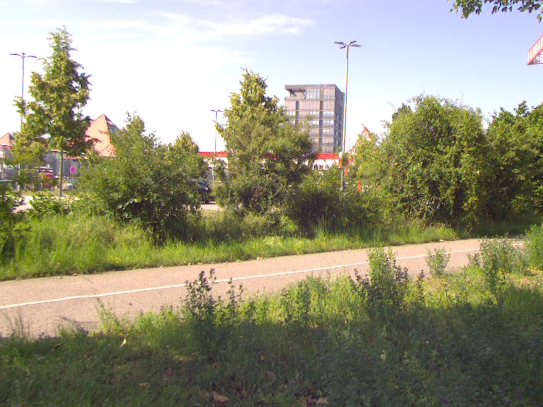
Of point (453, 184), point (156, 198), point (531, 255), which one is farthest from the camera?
point (453, 184)

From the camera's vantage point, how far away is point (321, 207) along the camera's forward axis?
15.0 metres

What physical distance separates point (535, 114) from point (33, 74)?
20.3 metres

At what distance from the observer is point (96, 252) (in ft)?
31.7

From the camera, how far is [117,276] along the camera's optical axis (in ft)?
28.9

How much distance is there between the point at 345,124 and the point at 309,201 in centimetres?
2894

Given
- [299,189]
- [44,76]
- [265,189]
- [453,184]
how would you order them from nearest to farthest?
[265,189], [299,189], [453,184], [44,76]

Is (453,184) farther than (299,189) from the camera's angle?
Yes

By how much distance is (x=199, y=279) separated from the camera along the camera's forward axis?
8532 mm

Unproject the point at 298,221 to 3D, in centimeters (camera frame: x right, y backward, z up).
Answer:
(77, -1529, -50)

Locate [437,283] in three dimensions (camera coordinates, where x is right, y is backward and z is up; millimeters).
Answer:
(2418, -7937, -1117)

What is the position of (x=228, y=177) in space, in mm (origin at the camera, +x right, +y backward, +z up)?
(-1054, -13585, 611)

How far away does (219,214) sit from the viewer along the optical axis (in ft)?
43.7

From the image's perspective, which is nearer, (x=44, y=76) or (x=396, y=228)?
(x=396, y=228)

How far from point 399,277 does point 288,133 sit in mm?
5275

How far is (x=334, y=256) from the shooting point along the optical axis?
11487mm

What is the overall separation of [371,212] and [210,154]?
4.86 meters

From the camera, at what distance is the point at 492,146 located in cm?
2037

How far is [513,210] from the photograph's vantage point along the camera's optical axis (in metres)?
21.2

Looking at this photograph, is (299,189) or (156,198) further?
(299,189)

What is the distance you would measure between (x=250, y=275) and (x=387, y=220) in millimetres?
7128

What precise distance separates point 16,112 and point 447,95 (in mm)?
13301

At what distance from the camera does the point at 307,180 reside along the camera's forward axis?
15856 mm
